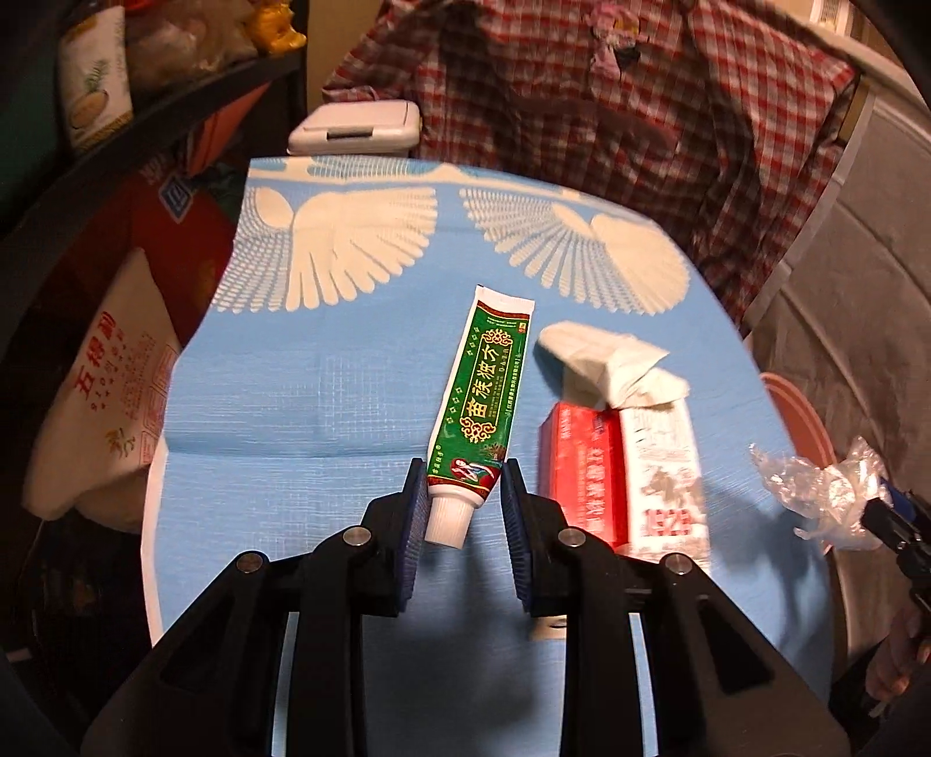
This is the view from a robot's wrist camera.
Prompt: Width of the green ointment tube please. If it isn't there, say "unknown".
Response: 2.6 cm

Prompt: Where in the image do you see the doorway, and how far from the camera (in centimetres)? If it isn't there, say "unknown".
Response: unknown

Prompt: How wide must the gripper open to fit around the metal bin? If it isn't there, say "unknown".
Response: unknown

